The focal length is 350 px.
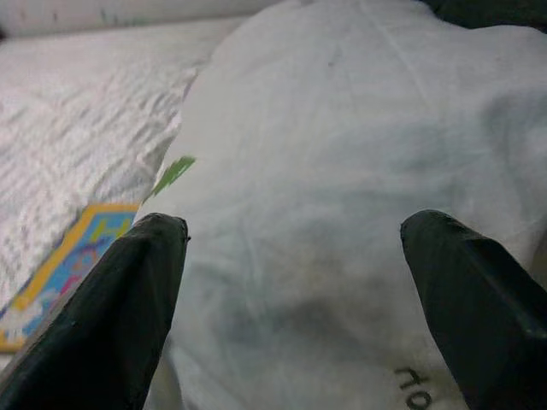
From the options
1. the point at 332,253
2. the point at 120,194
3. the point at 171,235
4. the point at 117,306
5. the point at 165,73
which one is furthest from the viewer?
the point at 165,73

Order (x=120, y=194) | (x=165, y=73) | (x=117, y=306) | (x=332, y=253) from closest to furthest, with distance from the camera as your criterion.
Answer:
(x=117, y=306), (x=332, y=253), (x=120, y=194), (x=165, y=73)

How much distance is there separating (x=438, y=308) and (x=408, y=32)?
20.2 cm

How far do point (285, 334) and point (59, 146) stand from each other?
1.780 ft

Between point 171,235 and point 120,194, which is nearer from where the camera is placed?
point 171,235

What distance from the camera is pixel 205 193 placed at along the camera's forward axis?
0.668ft

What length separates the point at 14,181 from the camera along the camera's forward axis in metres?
0.488

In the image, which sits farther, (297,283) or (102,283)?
(297,283)

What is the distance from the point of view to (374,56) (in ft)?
0.699

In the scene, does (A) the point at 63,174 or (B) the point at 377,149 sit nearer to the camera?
(B) the point at 377,149

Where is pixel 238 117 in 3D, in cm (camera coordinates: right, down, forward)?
(-2.4, -5.6, 22.9)

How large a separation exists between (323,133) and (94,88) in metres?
0.763

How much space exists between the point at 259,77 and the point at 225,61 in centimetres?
9.5

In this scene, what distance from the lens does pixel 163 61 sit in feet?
2.899

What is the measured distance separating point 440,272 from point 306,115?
13.6 cm

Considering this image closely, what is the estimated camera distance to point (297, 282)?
0.175m

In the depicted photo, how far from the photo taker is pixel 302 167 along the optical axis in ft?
0.600

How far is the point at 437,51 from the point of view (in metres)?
0.197

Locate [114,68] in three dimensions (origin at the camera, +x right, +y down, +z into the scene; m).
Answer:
(-0.409, -0.343, 0.882)

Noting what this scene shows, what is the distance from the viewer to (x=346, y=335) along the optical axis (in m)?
0.176

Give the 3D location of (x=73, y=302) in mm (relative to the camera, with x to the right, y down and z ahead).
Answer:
(-35, 17, 60)

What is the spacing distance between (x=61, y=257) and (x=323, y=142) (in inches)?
12.37

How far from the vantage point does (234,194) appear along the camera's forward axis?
19.5 centimetres
